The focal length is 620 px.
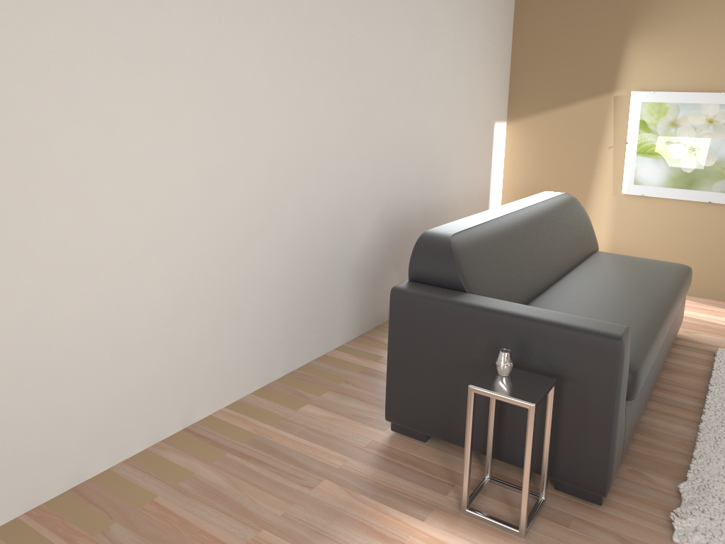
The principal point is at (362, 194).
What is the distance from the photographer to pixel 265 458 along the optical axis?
245 centimetres

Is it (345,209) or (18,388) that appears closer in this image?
(18,388)

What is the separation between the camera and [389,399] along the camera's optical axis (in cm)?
262

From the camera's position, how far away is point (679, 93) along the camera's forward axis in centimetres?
471

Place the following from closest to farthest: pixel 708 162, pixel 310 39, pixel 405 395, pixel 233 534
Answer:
pixel 233 534, pixel 405 395, pixel 310 39, pixel 708 162

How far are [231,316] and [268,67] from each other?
3.76 ft

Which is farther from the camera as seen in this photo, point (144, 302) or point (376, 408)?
point (376, 408)

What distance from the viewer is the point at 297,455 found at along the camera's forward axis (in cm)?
248

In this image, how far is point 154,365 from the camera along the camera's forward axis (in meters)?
2.48

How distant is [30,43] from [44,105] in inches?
7.6

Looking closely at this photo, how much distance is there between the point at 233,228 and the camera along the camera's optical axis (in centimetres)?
277

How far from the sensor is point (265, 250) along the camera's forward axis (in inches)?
117

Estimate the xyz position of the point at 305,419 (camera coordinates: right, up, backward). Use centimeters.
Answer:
(-25, -100, -276)

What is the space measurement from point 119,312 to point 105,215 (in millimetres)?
376

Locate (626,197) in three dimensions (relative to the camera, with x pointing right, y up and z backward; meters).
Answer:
(2.13, -0.02, -5.03)

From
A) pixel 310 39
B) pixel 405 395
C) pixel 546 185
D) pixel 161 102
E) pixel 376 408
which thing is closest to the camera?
pixel 161 102

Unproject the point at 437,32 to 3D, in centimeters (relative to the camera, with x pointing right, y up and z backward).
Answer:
(51, 109, -421)

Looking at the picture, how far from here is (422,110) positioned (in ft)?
13.6

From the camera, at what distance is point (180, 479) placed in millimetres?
2303

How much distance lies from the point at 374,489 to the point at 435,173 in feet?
8.28

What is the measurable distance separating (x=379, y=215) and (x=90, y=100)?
2.05 metres

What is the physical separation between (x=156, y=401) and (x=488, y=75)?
3.63m

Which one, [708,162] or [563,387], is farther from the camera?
[708,162]
